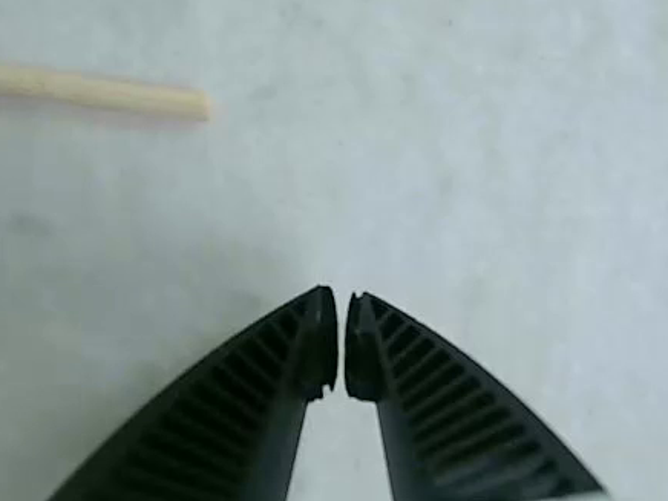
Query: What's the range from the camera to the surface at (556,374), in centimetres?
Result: 21.5 centimetres
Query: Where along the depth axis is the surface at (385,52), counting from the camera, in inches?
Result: 7.4 inches
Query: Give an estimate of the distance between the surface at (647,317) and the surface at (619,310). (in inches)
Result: 0.5 inches
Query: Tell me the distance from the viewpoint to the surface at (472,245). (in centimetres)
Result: 20.1 centimetres
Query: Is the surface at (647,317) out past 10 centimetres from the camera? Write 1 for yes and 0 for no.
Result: 1
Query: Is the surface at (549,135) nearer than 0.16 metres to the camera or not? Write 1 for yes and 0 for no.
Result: 0
